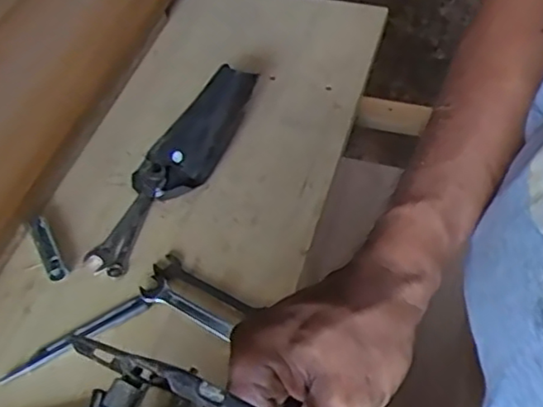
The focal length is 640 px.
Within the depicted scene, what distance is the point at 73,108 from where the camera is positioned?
85.1 centimetres

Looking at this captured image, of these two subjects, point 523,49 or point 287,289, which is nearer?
point 523,49

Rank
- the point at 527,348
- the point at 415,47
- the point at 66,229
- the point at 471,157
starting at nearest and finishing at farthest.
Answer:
the point at 527,348 → the point at 471,157 → the point at 66,229 → the point at 415,47

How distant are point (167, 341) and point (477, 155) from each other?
34.9 centimetres

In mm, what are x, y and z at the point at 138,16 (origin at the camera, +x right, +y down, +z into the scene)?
(-180, -253, 866)

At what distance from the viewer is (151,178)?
0.692m

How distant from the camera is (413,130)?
2.554 feet

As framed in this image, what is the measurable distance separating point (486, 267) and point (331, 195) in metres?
0.361

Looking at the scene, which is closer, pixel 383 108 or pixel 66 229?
pixel 66 229

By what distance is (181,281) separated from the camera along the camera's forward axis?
61.3 cm

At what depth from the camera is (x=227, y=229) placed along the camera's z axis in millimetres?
648

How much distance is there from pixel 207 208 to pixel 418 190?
0.373m

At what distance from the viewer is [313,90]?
2.531 feet

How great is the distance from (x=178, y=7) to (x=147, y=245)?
1.302 feet

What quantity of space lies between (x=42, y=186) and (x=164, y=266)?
0.161m

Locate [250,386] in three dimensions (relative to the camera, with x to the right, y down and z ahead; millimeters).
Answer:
(-10, 85, 298)

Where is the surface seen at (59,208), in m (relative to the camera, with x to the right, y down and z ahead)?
(-0.221, 0.005, 0.672)

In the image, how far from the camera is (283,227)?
0.645 m

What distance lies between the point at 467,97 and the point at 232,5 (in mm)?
614

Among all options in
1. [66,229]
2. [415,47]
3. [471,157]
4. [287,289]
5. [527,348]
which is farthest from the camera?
[415,47]

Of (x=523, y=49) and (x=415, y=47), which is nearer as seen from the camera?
(x=523, y=49)

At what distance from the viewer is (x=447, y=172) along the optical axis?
1.059 feet

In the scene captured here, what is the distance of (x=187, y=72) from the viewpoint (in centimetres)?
80.7
